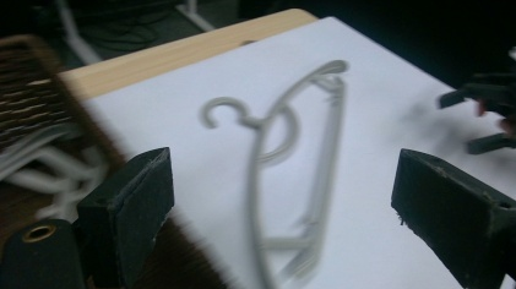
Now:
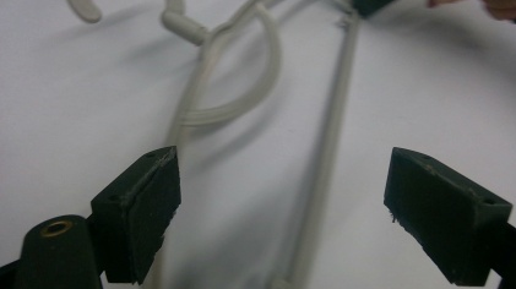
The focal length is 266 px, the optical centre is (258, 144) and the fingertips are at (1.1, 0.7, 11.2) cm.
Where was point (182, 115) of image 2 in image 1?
[254, 158]
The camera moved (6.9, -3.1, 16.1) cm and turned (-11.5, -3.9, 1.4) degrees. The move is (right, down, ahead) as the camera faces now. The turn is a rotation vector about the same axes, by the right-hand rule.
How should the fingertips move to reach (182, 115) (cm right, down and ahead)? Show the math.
In image 1: (254, 158)
Lens distortion: small
Without the rotation = (254, 158) rotated by (11.5, 3.9, -1.4) degrees = (272, 104)
Shift in x = 272 - 182 = 90 px
Pixels from centre = 272 - 258 = 14 px
Depth = (focal length × move right - pixels from centre × move ahead) / shift = (266 × 6.9 - 14 × 16.1) / 90 = (1835.4 - 225.4) / 90 = 1610 / 90 = 17.9 cm
Right of the camera = (x - centre x) × depth / focal length = (182 - 258) × 17.9 / 266 = -5.1 cm
Down from the camera = (y - centre y) × depth / focal length = (115 - 144) × 17.9 / 266 = -2.0 cm
Offset = (right, down, depth) - fingertips = (-5.1, -2.0, 17.9) - (1.1, 0.7, 11.2) = (-6.2, -2.7, 6.7) cm
Between the fingers? no
